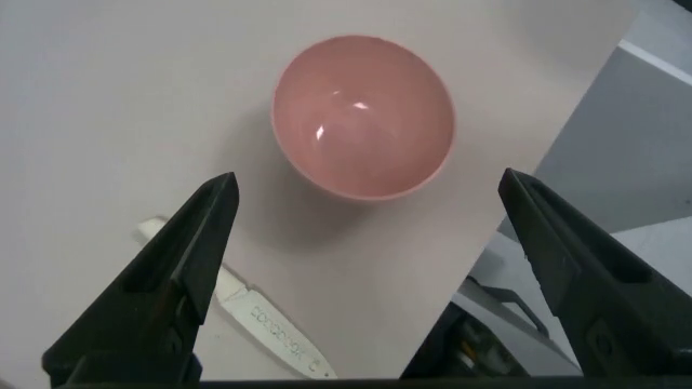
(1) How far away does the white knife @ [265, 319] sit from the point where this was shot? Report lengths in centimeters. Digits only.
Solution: 25.6
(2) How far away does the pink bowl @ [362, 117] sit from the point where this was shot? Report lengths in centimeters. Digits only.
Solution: 31.7
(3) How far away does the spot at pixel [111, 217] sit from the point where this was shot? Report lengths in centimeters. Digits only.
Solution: 25.8
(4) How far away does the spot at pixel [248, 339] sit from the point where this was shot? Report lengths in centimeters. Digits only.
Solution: 24.7
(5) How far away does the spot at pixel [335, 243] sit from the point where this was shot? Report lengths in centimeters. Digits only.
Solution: 28.1
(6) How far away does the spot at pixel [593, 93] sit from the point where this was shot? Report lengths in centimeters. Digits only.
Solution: 47.0
